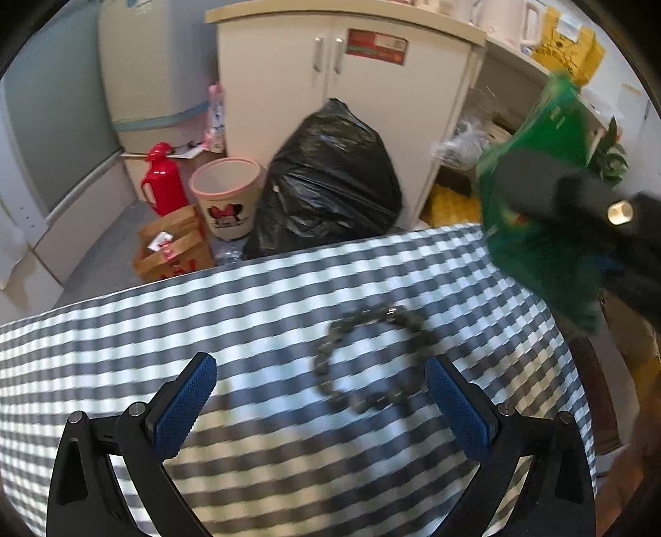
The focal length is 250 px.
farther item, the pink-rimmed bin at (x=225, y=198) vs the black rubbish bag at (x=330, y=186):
pink-rimmed bin
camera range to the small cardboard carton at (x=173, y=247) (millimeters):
534
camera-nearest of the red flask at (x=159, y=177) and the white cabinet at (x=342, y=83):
white cabinet
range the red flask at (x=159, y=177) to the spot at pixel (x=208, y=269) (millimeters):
711
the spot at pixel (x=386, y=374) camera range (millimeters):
147
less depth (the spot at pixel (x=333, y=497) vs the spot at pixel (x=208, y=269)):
spot at pixel (x=333, y=497)
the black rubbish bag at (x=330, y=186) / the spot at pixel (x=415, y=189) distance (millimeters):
278
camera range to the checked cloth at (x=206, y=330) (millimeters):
153
